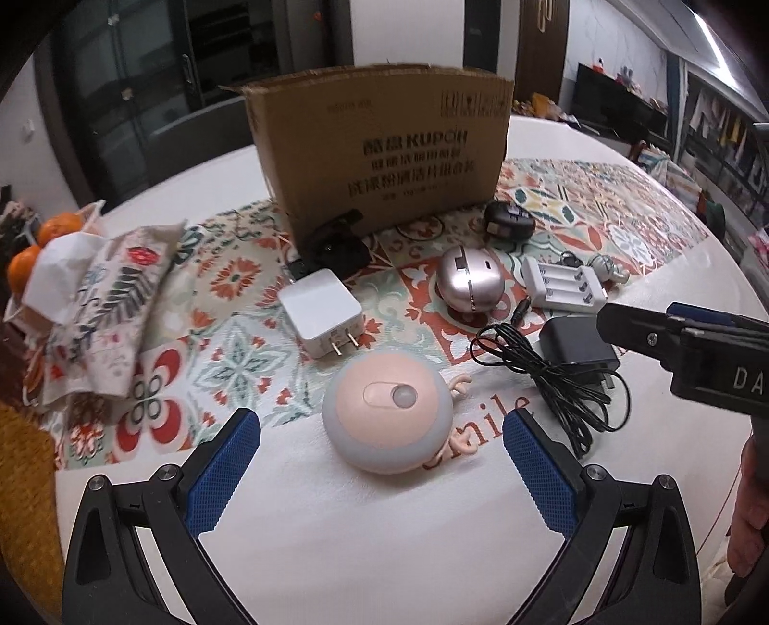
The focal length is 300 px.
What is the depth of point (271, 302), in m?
0.223
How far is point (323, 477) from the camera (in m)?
0.147
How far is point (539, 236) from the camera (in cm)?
26.6
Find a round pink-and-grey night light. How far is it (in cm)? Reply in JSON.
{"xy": [387, 411], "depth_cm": 13.7}
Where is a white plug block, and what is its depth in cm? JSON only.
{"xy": [321, 311], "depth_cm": 18.7}
